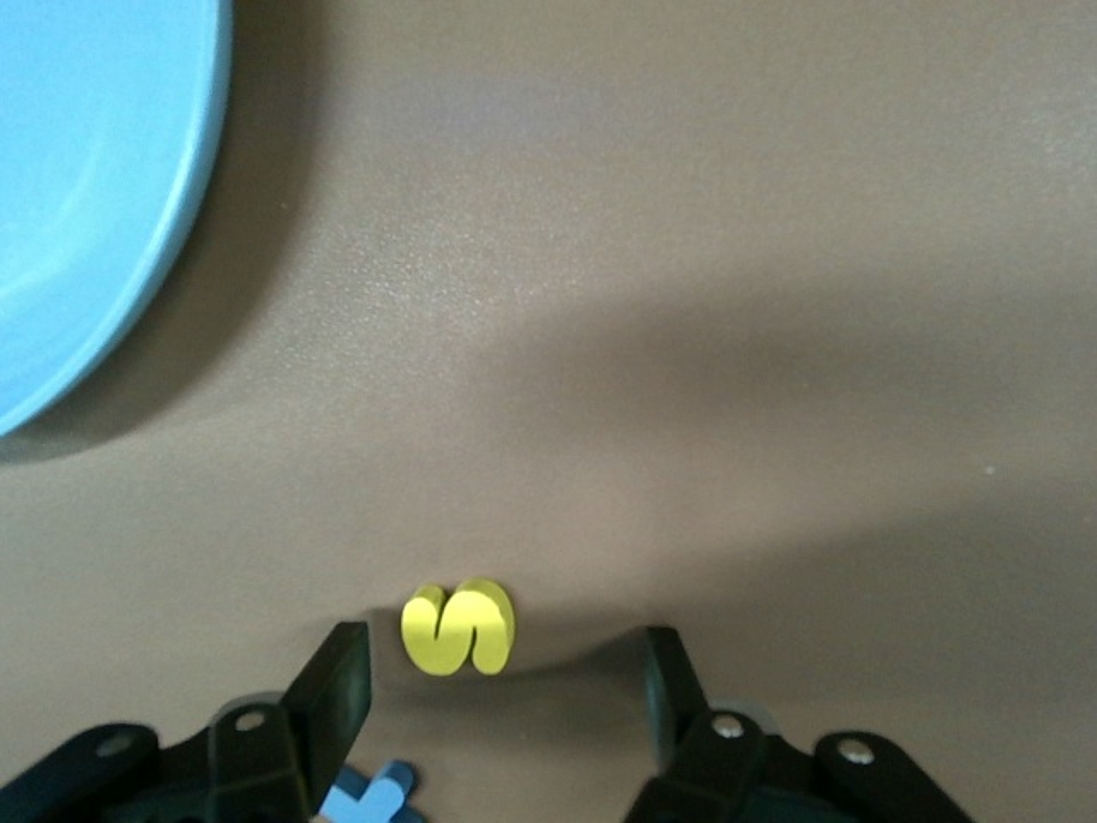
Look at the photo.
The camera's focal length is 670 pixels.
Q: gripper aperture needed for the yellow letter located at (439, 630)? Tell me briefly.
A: Around 0.018 m across.
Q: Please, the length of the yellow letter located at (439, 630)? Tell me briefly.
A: Looks like 0.025 m.
